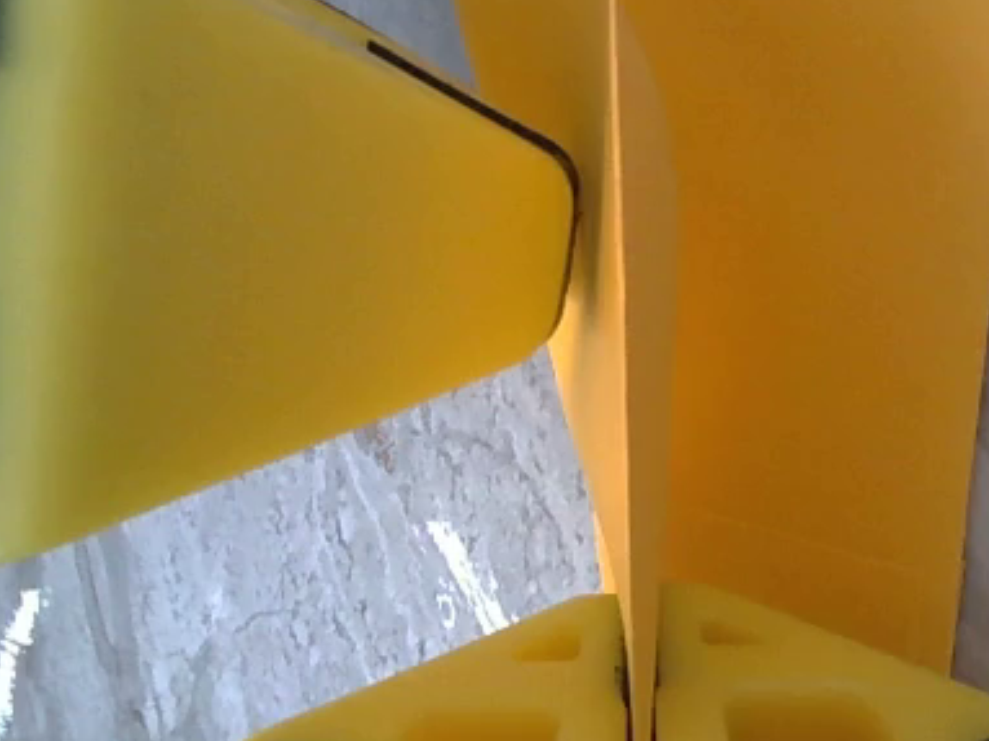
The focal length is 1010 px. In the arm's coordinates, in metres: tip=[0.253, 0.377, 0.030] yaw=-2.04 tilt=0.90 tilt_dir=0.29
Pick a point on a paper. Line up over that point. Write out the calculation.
Paper: at (832, 21)
Spot straight below the gripper: (729, 612)
Gap right in the image ≈ 0.018 m
Gap up in the image ≈ 0.057 m
Image right, in the arm's axes = (cos(yaw), sin(yaw)) = (cos(-2.04), sin(-2.04)) = (-0.452, -0.892)
Image up, in the arm's axes = (-sin(yaw), cos(yaw)) = (0.892, -0.452)
Move = gap right · image right + gap up · image up = 0.018 · (-0.452, -0.892) + 0.057 · (0.892, -0.452) = (0.043, -0.042) m
New position = tip + move = (0.253, 0.377) + (0.043, -0.042) = (0.296, 0.335) m
Distance to move = √(0.043² + (-0.042)²) = 0.060 m
Lined up before the move (within 0.02 m)? 0.060 ≥ 0.02, so no
